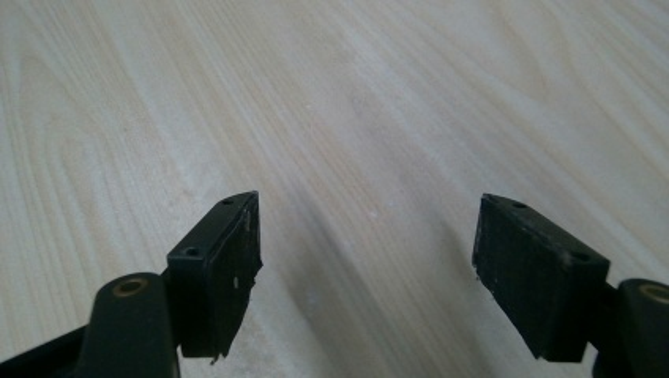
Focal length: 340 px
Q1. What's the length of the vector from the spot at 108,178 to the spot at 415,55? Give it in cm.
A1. 13.3

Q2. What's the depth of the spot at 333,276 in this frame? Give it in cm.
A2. 11.9

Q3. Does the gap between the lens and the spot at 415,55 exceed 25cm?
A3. No.

